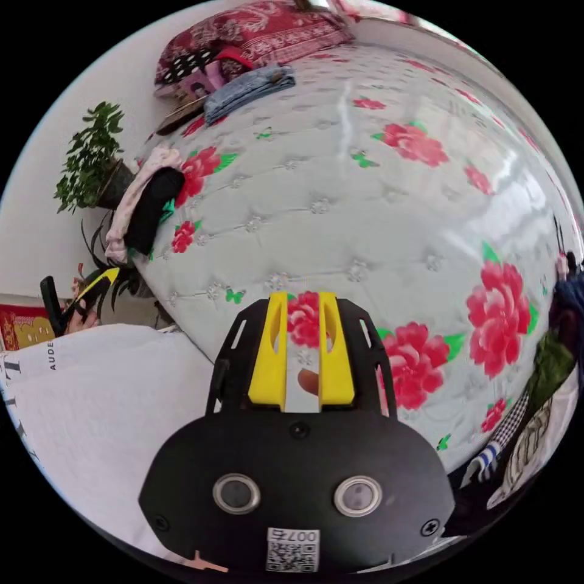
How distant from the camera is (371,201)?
219 millimetres

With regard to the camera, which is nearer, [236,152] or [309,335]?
[309,335]

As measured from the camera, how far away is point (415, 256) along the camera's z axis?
19.6 cm

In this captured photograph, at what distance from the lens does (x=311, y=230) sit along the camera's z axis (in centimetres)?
24.2

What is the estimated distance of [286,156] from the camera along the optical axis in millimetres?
268

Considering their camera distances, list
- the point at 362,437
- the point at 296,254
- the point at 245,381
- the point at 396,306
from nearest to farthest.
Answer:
1. the point at 362,437
2. the point at 245,381
3. the point at 396,306
4. the point at 296,254

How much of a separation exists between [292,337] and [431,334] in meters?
0.197

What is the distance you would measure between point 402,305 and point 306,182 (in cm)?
24.4

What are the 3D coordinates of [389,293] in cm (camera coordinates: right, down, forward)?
(13.2, -0.3, 20.5)

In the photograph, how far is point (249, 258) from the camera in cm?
26.9

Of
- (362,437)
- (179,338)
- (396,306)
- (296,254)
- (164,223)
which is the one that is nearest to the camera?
(362,437)

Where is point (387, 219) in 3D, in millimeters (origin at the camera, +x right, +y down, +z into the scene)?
(141, -111, 211)

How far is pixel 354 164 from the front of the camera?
0.230 meters

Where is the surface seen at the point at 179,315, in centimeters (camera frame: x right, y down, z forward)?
(-23.3, 4.1, 31.1)

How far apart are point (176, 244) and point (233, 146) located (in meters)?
0.281

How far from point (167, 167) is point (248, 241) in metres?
0.367

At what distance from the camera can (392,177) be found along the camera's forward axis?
0.689 ft

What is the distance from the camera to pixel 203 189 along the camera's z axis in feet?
1.064

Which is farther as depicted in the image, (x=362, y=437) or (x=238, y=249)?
(x=238, y=249)

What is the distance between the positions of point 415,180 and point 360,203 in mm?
115

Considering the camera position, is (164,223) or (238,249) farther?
(164,223)

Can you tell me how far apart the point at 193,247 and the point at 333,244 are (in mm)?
277

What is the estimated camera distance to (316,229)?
240mm
